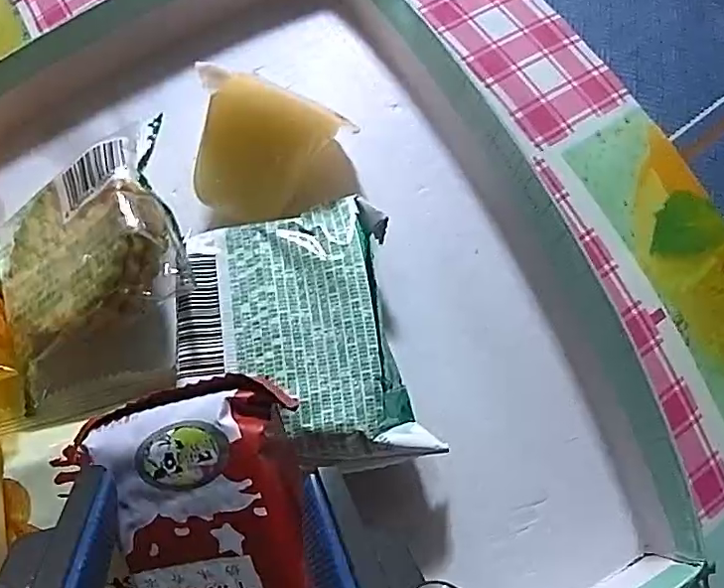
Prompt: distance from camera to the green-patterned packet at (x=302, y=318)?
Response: 14.6 centimetres

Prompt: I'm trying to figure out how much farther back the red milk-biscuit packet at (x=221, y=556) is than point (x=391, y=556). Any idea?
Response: 2.2 centimetres

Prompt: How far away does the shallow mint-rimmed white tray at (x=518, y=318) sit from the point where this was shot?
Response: 17.3 centimetres

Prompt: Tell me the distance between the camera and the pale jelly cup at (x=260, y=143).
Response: 15.7 centimetres

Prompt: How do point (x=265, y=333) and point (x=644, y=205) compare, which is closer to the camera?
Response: Point (x=265, y=333)

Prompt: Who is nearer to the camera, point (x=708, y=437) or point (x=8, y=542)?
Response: Point (x=8, y=542)

